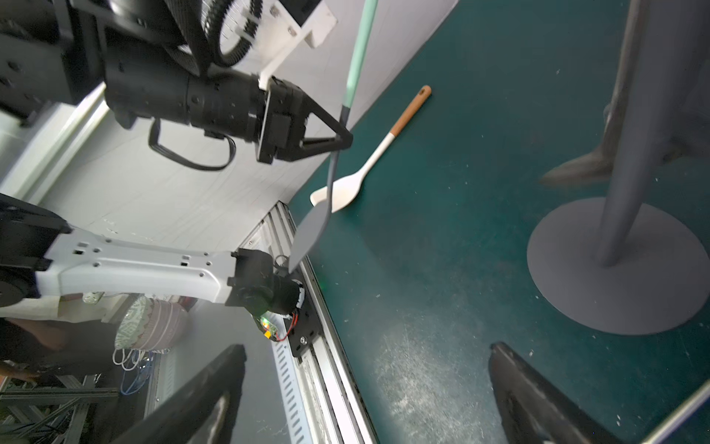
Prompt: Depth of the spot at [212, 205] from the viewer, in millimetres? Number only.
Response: 642

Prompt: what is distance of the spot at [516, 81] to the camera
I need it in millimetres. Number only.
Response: 439

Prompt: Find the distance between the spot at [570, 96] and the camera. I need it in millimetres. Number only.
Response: 372

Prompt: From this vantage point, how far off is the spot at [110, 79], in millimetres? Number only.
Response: 182

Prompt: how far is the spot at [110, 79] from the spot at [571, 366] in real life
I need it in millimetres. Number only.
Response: 462

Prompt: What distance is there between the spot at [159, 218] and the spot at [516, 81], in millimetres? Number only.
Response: 813

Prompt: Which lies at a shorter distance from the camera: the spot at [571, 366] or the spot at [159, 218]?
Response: spot at [571, 366]

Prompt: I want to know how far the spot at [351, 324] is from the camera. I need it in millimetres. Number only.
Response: 414

